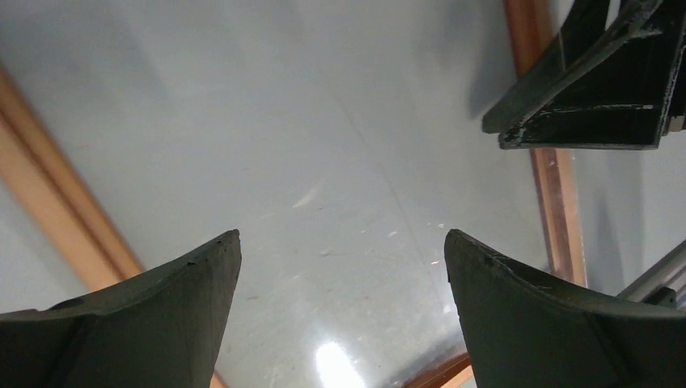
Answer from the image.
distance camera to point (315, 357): 25.4 cm.
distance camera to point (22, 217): 16.9 cm.
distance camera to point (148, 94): 17.9 cm.
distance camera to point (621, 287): 39.7 cm.
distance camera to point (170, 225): 19.7 cm.
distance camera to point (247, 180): 20.9 cm.
